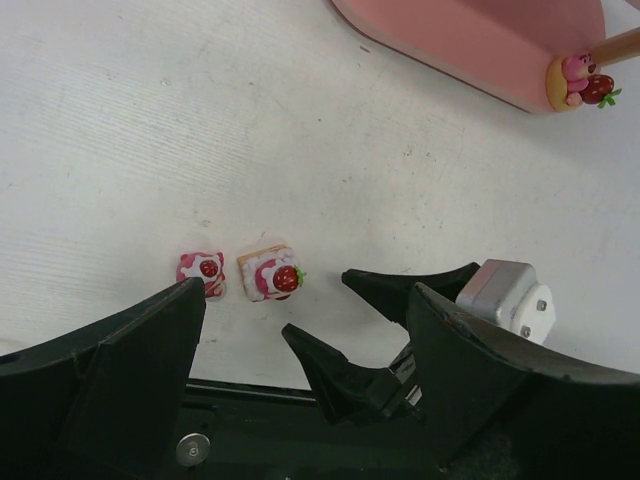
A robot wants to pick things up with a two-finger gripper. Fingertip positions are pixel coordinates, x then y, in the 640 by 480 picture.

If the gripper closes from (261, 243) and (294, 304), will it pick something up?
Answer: Yes

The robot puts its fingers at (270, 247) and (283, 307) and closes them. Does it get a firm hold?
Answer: Yes

